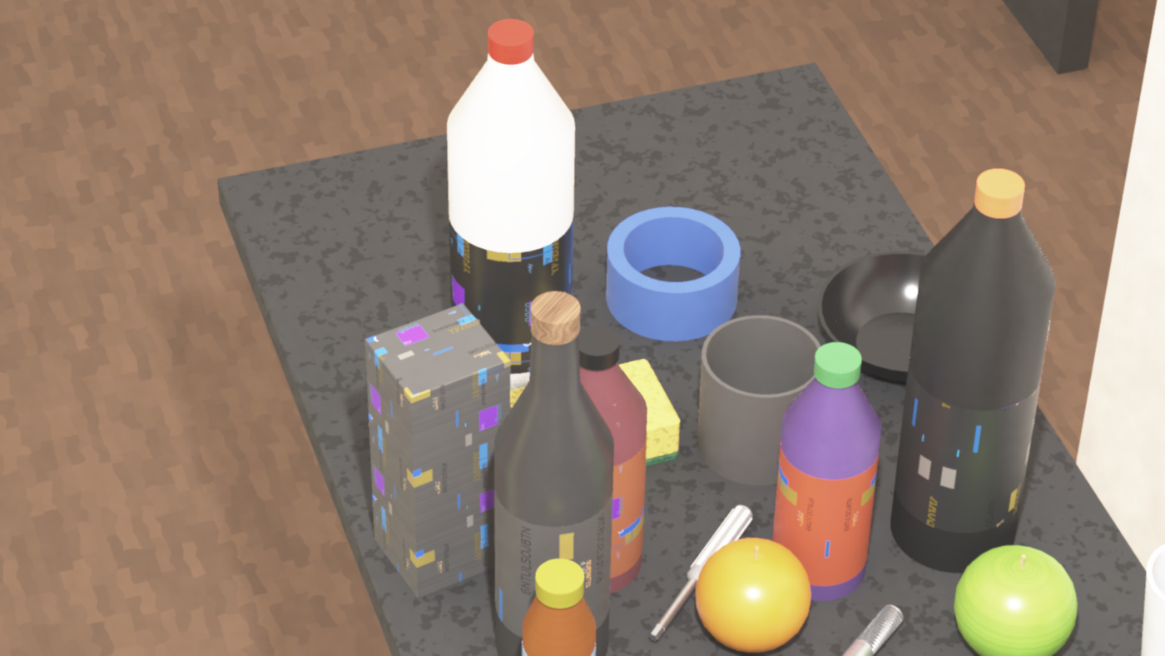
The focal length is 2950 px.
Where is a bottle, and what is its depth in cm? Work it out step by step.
Position in the image: (829, 474)
Endpoints: (779, 466), (875, 476)
Size in pixels = sqrt((875 - 779)^2 + (476 - 466)^2) = 97 px
Actual size: about 6.4 cm
Distance = focal length * actual size / size in pixels = 2950 * 6.4 / 97 = 194.6 cm
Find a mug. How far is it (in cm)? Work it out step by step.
Position in the image: (743, 417)
Endpoints: (718, 474), (774, 317)
Size in pixels = sqrt((774 - 718)^2 + (474 - 317)^2) = 167 px
Actual size: about 11.9 cm
Distance = focal length * actual size / size in pixels = 2950 * 11.9 / 167 = 210.2 cm
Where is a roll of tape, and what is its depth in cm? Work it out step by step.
Position in the image: (672, 300)
Endpoints: (606, 272), (738, 275)
Size in pixels = sqrt((738 - 606)^2 + (275 - 272)^2) = 132 px
Actual size: about 9.8 cm
Distance = focal length * actual size / size in pixels = 2950 * 9.8 / 132 = 219.0 cm
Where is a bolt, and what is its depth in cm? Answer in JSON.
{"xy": [876, 633], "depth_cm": 197.7}
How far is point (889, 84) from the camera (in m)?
3.932
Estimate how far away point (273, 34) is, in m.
3.996
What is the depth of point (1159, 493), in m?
2.783
